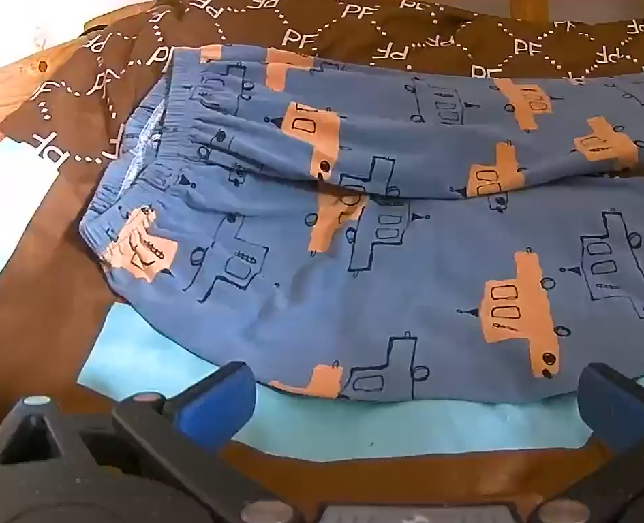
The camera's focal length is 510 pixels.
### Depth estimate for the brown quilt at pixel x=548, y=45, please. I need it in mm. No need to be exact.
477

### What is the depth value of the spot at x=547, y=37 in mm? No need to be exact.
482

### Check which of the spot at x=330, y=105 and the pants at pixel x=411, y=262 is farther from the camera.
spot at x=330, y=105

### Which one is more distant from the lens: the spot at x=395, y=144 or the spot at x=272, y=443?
spot at x=395, y=144

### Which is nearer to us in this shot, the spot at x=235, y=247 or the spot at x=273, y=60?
spot at x=235, y=247

